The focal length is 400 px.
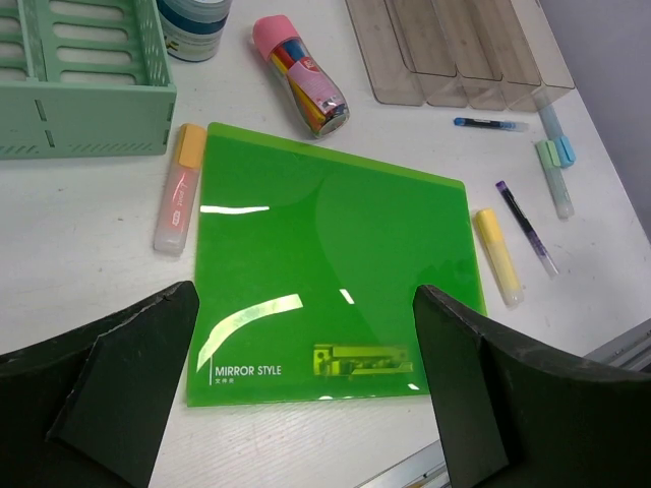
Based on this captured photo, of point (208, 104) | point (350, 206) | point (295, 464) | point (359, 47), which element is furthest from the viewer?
point (359, 47)

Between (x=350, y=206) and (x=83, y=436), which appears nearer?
(x=83, y=436)

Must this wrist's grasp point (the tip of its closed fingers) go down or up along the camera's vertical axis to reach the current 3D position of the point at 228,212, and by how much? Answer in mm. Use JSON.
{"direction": "up", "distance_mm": 48}

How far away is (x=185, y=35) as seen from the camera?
349mm

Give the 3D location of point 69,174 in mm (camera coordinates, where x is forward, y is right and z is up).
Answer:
(308, -194, 57)

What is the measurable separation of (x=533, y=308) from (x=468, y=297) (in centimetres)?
10.9

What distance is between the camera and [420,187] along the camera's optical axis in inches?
18.21

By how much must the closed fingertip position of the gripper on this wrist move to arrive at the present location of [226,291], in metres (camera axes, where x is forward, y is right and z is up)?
(0.182, -0.071, -0.019)

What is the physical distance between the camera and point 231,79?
39.5 centimetres

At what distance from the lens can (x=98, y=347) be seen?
8.7 cm

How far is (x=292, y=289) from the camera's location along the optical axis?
1.171 ft

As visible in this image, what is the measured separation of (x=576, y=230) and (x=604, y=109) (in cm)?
30.7

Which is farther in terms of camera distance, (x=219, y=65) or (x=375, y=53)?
(x=375, y=53)

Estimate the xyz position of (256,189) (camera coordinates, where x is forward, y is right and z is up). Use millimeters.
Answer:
(371, -57, 54)

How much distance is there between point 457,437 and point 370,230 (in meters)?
0.317

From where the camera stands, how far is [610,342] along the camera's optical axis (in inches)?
21.05

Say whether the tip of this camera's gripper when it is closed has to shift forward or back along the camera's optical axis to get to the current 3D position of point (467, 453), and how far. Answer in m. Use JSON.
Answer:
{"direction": "back", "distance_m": 0.052}

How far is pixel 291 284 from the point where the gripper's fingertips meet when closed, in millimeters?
210

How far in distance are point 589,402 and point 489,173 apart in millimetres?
522

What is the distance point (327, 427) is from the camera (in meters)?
0.338

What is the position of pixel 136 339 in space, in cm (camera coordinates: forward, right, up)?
(10.4, -4.8, -2.4)

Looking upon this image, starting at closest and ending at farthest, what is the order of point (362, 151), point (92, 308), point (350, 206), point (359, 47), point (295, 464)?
point (92, 308)
point (295, 464)
point (350, 206)
point (362, 151)
point (359, 47)

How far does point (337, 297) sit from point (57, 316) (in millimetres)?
223

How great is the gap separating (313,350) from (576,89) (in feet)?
2.211

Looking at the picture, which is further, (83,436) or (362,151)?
(362,151)

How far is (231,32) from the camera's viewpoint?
1.352 ft

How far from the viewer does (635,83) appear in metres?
0.675
